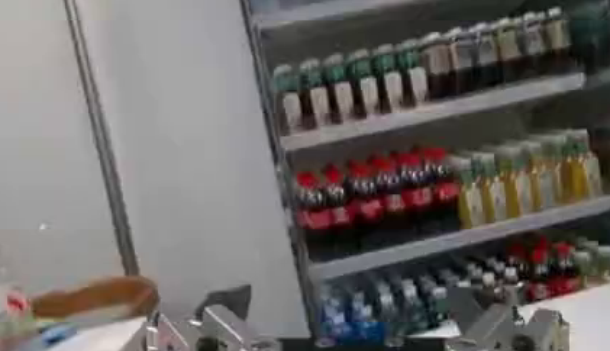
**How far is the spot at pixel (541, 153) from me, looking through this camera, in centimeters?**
133.2 centimeters.

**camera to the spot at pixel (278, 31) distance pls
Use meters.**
1.372 meters.

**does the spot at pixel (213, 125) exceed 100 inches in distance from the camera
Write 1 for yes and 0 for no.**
0

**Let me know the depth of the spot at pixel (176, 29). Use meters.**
1.820 meters.

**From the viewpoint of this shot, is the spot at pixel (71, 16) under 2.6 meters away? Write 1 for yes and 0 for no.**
1

